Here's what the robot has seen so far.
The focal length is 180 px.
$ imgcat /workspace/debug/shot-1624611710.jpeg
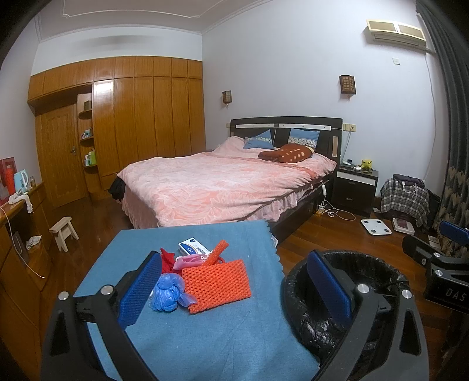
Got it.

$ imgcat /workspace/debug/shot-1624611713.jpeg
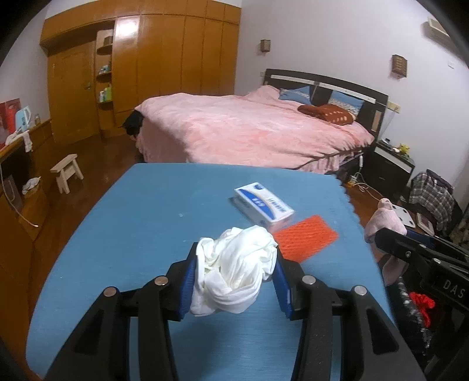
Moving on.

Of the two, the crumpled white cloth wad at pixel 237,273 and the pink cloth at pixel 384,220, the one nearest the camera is the crumpled white cloth wad.
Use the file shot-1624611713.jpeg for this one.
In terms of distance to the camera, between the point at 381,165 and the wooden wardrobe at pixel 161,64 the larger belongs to the wooden wardrobe at pixel 161,64.
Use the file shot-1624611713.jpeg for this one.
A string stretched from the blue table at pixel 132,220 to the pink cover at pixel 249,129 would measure 1.8 ft.
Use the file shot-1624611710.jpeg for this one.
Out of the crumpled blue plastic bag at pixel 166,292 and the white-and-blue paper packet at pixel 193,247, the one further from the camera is the white-and-blue paper packet.
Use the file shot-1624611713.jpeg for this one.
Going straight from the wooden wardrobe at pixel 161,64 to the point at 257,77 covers 5.4 ft.
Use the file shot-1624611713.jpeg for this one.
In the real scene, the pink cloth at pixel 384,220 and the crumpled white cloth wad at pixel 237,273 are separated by 0.4 ft, point to point.
